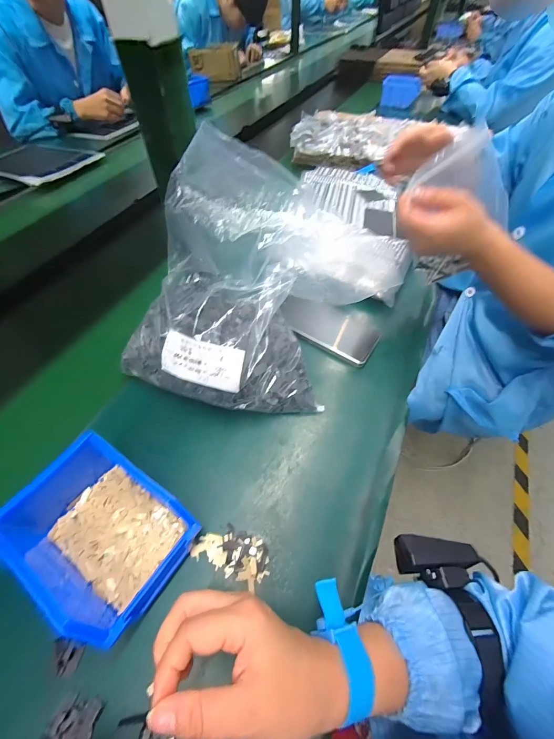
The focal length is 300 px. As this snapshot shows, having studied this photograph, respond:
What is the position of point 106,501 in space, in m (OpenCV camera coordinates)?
(-0.176, 0.136, 0.313)

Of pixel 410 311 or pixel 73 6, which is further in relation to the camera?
pixel 73 6

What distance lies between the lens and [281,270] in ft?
1.13

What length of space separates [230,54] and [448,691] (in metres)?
1.95

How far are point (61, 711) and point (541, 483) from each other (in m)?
1.31

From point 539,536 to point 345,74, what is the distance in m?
2.03

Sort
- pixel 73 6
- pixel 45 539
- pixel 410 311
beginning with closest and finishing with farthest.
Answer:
pixel 45 539, pixel 410 311, pixel 73 6

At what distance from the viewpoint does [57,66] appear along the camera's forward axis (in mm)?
1041

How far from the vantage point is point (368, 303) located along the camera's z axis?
0.50m

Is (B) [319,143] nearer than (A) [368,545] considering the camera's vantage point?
No

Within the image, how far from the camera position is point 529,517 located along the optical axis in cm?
95.2

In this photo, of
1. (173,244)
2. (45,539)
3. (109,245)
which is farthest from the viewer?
(109,245)

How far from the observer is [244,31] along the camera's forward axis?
5.056ft

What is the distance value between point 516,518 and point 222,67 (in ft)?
6.84

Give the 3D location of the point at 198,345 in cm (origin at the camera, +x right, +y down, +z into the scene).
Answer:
(-8.2, -2.5, 31.9)

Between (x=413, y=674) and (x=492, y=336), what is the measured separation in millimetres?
580

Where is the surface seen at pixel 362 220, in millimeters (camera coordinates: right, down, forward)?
(170, -297, 603)

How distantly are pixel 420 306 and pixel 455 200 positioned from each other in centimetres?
17.3

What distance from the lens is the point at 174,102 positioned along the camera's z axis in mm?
280

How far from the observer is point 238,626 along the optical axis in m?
0.18

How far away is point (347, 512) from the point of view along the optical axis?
32.8cm

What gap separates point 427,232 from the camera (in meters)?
0.37

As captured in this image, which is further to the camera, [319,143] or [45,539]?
[319,143]
